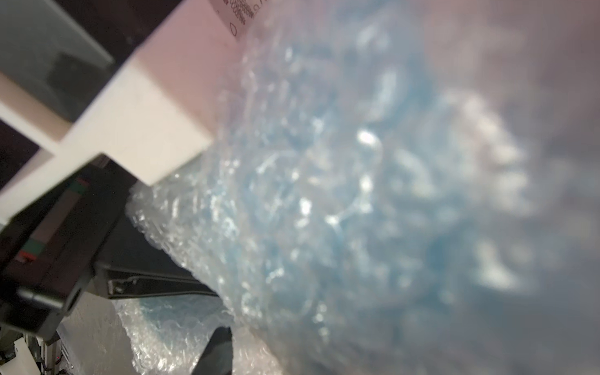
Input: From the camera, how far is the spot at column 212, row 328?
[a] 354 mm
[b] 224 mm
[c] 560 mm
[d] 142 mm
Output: d
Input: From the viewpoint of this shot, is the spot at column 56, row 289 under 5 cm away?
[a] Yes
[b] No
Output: b
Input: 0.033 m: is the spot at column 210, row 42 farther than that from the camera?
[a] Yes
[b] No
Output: a
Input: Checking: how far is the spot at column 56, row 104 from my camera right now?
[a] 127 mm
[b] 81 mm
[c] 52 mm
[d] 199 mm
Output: c
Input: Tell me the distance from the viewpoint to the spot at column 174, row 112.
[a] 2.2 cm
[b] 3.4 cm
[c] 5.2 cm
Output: c
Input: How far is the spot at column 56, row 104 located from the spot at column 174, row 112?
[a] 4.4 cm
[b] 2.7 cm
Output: b
